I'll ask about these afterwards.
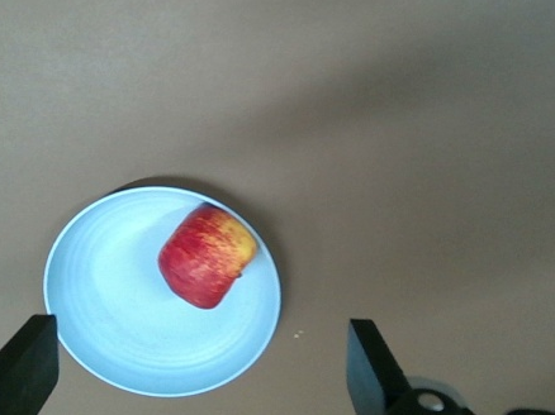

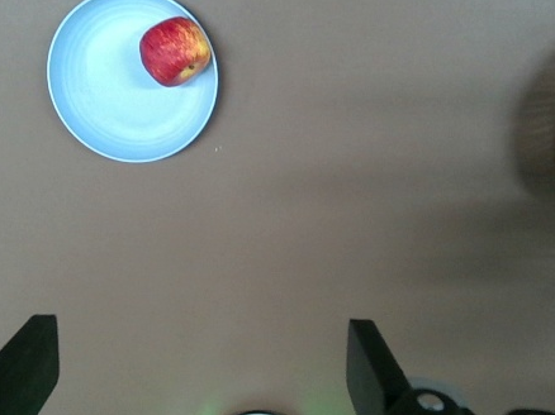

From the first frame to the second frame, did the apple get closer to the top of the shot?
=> Yes
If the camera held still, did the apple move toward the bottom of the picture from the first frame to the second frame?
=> No
